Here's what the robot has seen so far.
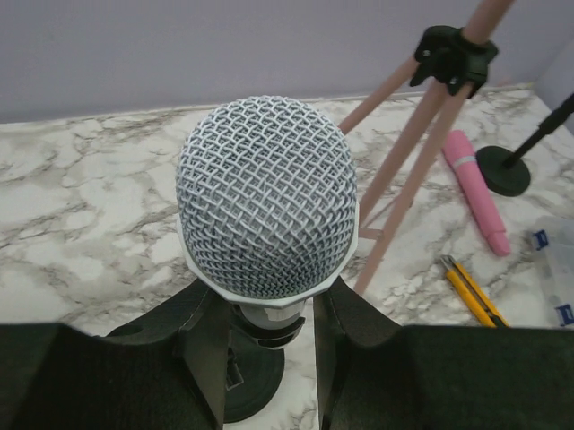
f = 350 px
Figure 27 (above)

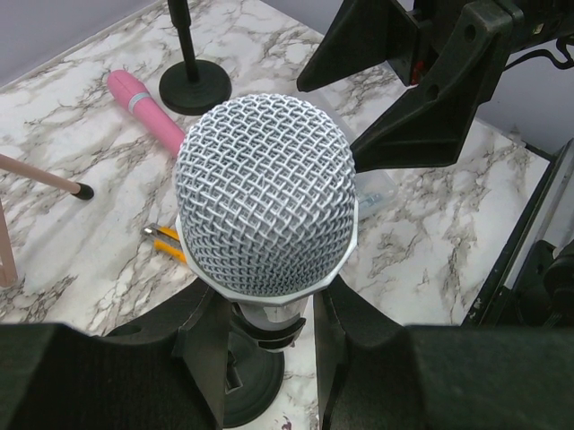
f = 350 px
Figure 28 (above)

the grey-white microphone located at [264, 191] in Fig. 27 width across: 2 inches
